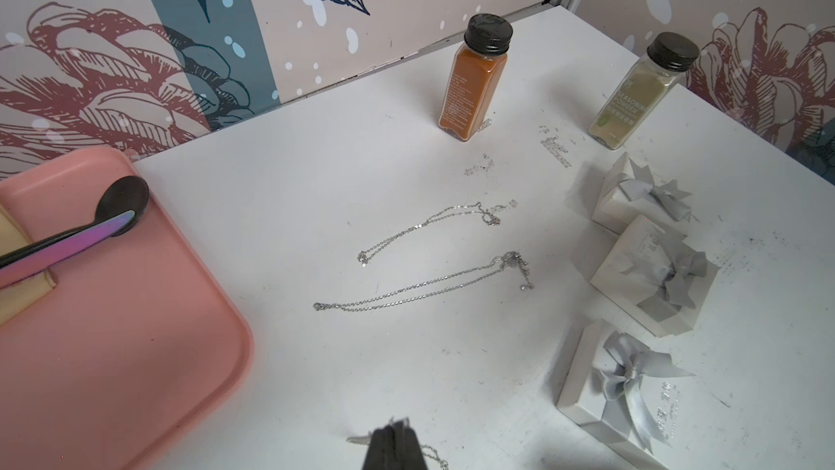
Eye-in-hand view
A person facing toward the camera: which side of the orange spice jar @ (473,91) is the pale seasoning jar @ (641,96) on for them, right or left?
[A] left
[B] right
[A] left
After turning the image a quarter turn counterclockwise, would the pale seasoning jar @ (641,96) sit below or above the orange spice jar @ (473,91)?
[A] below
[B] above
[B] above
